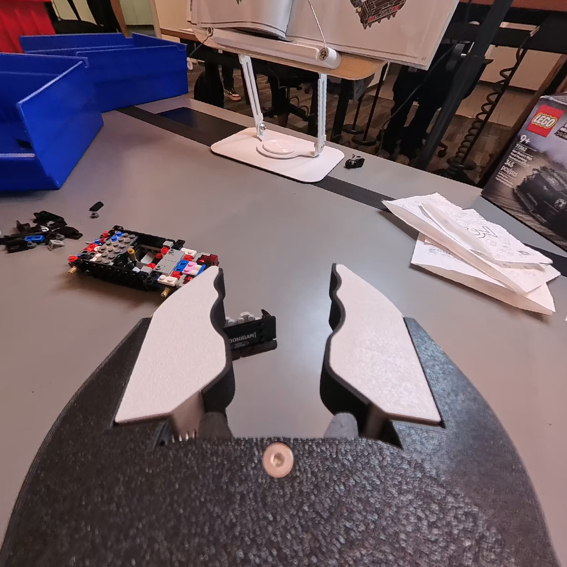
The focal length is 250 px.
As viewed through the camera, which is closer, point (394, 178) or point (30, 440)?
point (30, 440)

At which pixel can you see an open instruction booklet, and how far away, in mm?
(319,6), 296 mm

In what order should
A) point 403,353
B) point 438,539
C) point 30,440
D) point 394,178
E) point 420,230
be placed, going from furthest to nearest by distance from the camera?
point 394,178 → point 420,230 → point 30,440 → point 403,353 → point 438,539

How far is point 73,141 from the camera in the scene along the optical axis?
38.8 cm

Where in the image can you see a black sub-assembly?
(251, 335)

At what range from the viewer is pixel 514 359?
0.23 m

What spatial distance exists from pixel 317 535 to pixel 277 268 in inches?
9.72

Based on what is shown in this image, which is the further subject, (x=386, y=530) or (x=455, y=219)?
(x=455, y=219)

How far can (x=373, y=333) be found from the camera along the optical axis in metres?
0.09

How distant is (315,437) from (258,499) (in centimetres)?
15.1

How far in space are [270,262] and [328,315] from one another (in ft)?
0.30

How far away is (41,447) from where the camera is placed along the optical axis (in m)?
0.15

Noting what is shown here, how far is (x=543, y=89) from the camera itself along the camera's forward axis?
133.5cm

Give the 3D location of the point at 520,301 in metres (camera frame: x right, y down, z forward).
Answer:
(0.245, 0.018, 0.266)

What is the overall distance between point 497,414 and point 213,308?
235 mm

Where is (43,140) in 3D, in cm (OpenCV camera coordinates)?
(-30.4, -18.1, 31.2)

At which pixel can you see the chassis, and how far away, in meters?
(140, 259), 0.260 meters

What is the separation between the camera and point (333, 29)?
0.975ft

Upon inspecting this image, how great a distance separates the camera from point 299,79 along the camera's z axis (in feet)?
5.34

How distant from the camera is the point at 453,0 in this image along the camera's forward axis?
0.794ft

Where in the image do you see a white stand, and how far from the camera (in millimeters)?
(277, 152), 464 millimeters
